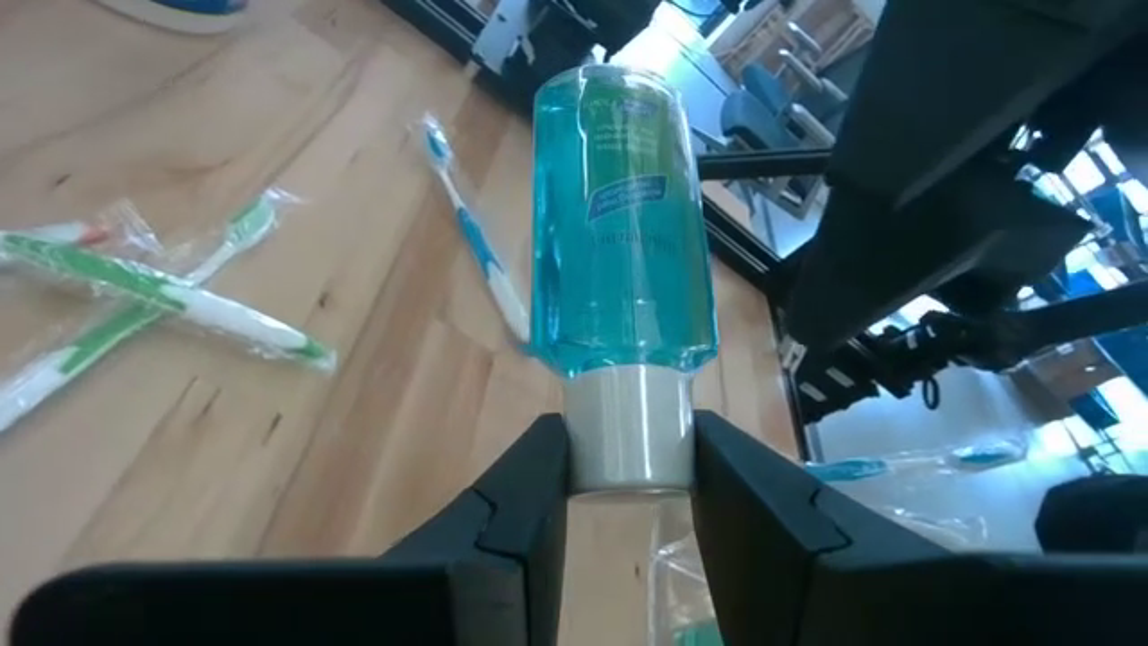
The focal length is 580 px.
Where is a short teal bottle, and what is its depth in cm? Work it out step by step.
Position in the image: (623, 325)
Endpoints: (533, 279), (709, 279)
Size in the image = 709 - 533 = 176 px
Physical size ≈ 3.3 cm
Distance = focal length * physical size / size in the image = 580 * 3.3 / 176 = 10.9 cm
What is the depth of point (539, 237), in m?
0.114
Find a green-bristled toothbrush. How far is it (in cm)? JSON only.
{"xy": [49, 374], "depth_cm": 21.0}
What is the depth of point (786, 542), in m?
0.065
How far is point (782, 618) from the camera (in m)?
0.066
